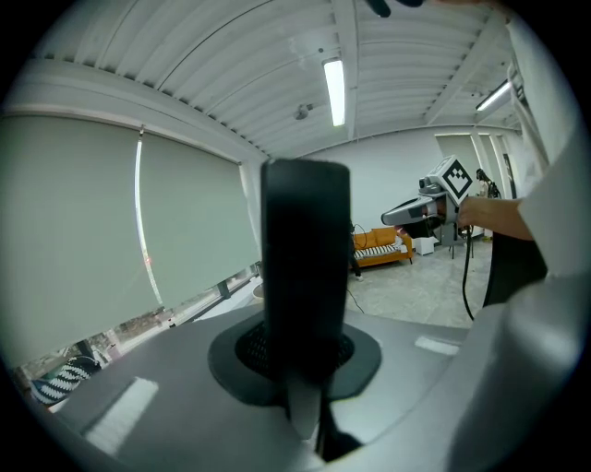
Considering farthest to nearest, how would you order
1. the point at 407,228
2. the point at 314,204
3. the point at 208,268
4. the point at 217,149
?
the point at 217,149, the point at 208,268, the point at 407,228, the point at 314,204

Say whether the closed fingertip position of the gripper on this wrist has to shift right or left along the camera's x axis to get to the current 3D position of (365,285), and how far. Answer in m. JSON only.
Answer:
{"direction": "right", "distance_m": 1.131}

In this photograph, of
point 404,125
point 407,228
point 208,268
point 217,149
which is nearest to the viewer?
point 407,228

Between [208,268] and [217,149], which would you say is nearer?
[208,268]

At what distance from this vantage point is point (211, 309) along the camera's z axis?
4.812 ft

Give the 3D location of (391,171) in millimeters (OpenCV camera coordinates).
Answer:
(2181, -1369, 2568)

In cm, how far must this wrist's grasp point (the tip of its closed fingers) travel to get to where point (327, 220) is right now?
7.3

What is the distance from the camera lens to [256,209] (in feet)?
8.249

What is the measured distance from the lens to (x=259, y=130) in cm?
210.6

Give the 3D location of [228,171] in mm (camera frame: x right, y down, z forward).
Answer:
(-1122, -1061, 2157)

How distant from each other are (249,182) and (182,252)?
1.733 metres

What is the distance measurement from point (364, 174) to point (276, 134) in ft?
6.705

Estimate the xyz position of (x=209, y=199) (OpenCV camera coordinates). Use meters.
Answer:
(-1.158, -0.464, 1.710)

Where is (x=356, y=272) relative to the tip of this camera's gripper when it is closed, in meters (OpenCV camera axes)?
(1.048, 0.604, 2.055)

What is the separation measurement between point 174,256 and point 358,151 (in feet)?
12.403

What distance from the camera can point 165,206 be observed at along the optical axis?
1140 millimetres

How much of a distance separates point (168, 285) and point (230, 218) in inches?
50.75

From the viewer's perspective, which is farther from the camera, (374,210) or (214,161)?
(374,210)

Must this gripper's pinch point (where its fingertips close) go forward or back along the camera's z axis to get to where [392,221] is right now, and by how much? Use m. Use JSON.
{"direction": "forward", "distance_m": 0.133}

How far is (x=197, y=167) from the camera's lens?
1567 mm

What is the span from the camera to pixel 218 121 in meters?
1.586

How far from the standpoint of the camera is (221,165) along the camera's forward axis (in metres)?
2.010

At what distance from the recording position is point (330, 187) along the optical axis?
2.68 inches

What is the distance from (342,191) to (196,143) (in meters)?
2.333

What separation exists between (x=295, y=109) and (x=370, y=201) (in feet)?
7.692

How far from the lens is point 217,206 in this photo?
183.8cm
